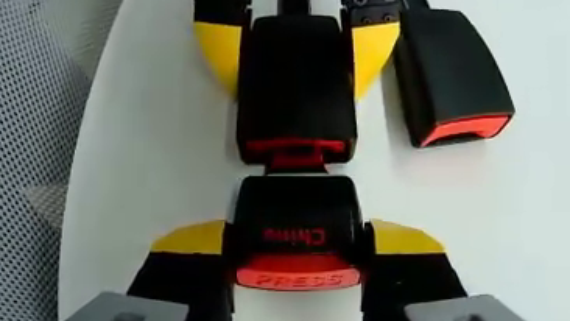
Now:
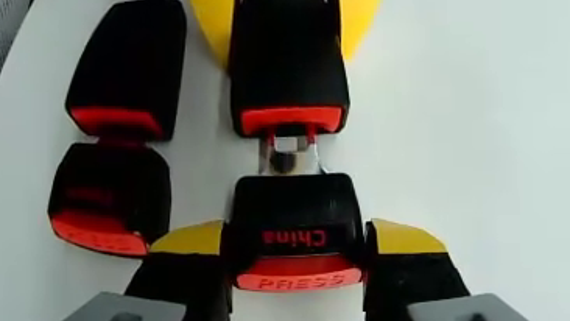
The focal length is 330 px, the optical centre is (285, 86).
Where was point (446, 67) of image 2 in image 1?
[545, 78]
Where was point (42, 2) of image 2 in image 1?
[132, 11]
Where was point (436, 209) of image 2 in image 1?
[555, 199]
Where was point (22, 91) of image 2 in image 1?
[130, 114]
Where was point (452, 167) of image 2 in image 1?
[561, 163]
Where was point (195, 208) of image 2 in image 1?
hidden
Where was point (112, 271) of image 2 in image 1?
[293, 306]
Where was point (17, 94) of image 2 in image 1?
[124, 118]
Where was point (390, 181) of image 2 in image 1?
[523, 179]
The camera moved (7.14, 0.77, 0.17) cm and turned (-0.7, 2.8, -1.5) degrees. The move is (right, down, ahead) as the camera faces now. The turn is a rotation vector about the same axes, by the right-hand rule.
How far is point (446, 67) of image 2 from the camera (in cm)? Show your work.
Same point in image 1: (545, 78)
Lens distortion: too large to triangulate
Depth ≈ 17.7 cm
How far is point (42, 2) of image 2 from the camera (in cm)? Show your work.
Same point in image 1: (132, 11)
Lens distortion: too large to triangulate
Depth ≈ 19.3 cm
